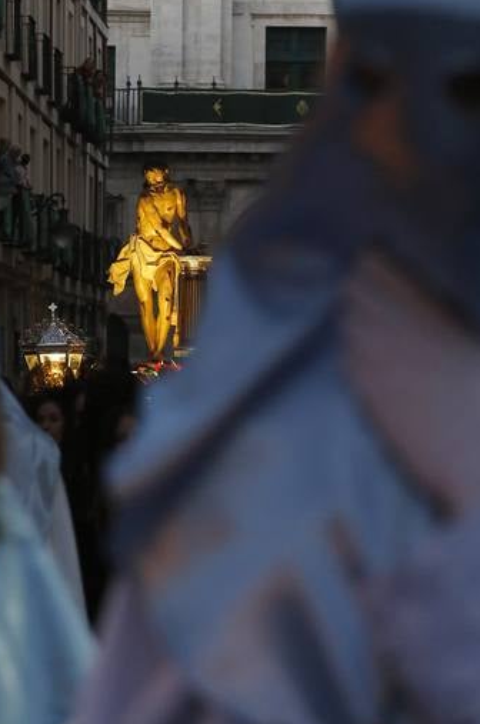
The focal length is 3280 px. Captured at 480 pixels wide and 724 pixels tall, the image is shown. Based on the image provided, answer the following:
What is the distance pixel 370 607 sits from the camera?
2.88 meters

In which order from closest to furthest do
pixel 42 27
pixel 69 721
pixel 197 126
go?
pixel 69 721 < pixel 42 27 < pixel 197 126

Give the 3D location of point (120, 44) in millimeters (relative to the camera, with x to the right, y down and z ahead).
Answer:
(-2859, -7603, 78450)

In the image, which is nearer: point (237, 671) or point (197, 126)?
point (237, 671)

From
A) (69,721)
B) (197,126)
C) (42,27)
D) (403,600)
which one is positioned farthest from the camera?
(197,126)

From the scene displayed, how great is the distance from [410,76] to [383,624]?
0.49 metres

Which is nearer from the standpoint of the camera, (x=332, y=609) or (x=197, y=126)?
(x=332, y=609)

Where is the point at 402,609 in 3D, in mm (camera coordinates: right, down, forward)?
(141, 214, 2857)

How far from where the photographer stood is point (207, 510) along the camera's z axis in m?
2.96

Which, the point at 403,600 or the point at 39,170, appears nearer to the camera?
the point at 403,600

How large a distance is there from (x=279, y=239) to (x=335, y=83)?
166 mm

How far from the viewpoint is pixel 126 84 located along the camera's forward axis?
2965 inches

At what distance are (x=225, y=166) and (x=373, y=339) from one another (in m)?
70.5

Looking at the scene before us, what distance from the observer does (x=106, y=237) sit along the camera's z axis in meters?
68.5

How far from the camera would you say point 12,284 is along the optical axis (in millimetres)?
46033

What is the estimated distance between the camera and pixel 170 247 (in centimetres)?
3382

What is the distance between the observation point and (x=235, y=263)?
307 cm

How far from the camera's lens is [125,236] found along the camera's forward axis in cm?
7472

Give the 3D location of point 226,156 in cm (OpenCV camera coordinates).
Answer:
(-30, -459, 7309)

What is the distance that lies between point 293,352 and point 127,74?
74916 mm

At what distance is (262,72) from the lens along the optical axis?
7878 cm

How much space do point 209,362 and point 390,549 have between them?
254mm

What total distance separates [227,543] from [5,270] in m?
41.9
